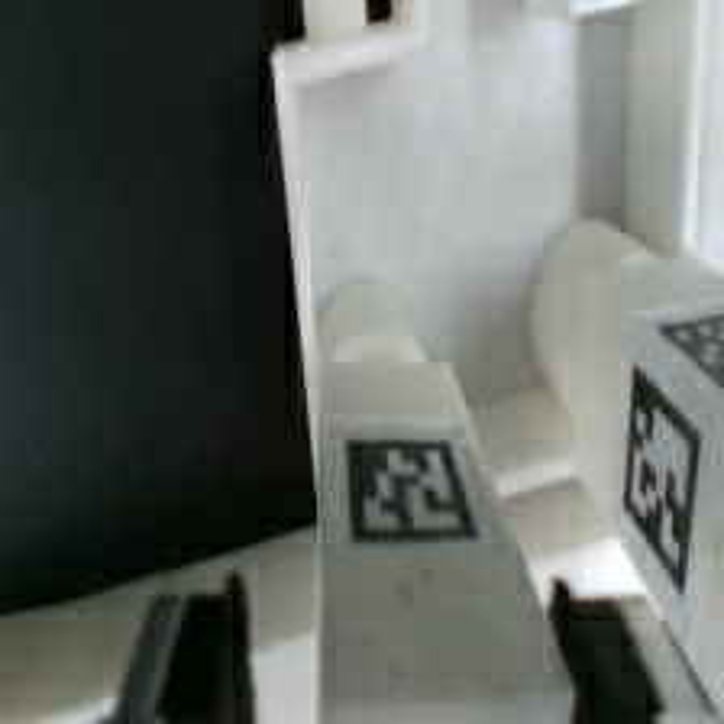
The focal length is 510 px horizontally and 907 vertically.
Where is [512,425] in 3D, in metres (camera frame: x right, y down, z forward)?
(0.046, 0.012, 0.161)

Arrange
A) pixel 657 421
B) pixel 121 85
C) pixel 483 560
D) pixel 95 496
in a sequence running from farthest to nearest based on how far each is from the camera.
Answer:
pixel 95 496
pixel 121 85
pixel 657 421
pixel 483 560

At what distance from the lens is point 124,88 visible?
0.13 metres

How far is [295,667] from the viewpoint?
0.469 ft

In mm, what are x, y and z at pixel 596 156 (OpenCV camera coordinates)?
(69, -34, 154)

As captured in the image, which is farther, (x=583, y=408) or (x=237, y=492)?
(x=237, y=492)

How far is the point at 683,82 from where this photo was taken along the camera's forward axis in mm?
131

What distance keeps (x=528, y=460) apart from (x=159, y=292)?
4.32 inches

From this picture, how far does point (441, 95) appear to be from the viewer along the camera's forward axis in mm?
144

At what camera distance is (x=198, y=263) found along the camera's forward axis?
146 millimetres

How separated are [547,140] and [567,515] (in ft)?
0.20

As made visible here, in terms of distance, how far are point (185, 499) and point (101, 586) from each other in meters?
0.03

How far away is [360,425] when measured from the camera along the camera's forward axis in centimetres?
10.6

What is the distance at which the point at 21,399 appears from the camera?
0.479 ft

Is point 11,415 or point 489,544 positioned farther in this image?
point 11,415

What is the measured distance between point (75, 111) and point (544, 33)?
0.13 m

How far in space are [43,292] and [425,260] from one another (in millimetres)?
107

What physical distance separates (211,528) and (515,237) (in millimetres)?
108

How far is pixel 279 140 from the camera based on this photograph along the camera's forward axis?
14.2 cm

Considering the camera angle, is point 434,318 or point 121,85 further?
point 434,318

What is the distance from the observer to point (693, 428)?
0.338 feet

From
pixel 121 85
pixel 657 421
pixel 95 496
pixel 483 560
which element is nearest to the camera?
pixel 483 560

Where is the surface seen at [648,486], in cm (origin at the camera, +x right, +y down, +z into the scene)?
(6.4, 1.7, 11.7)
